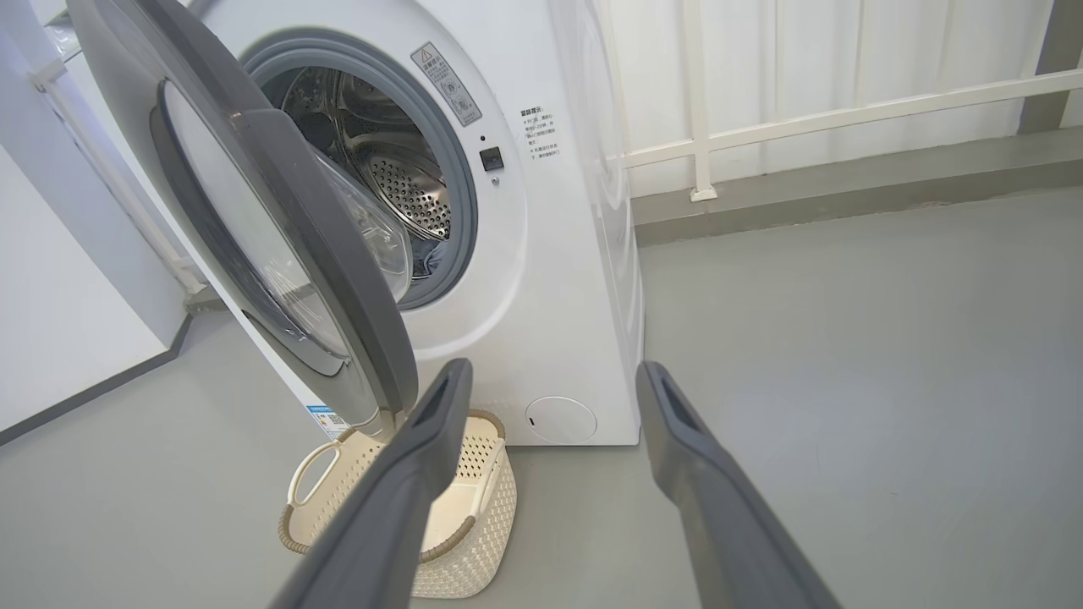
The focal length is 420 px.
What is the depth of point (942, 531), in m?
0.412
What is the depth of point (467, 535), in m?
0.423
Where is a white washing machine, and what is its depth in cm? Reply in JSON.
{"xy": [567, 280], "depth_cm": 46.6}
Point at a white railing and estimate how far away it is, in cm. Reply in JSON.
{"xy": [849, 116], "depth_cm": 96.9}
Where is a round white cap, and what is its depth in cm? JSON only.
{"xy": [560, 419], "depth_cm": 59.0}
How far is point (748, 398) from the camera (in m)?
0.627
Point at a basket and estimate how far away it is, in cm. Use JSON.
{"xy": [481, 507], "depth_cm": 44.6}
